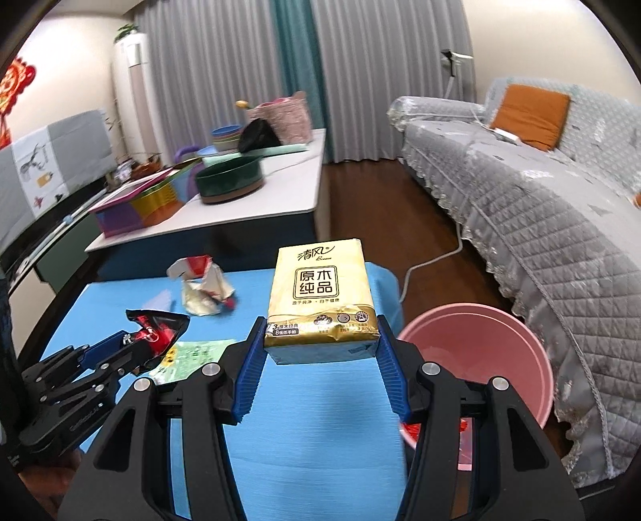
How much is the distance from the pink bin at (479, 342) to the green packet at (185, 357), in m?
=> 0.45 m.
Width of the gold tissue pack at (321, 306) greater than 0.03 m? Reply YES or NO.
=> YES.
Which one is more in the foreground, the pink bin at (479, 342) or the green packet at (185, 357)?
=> The green packet.
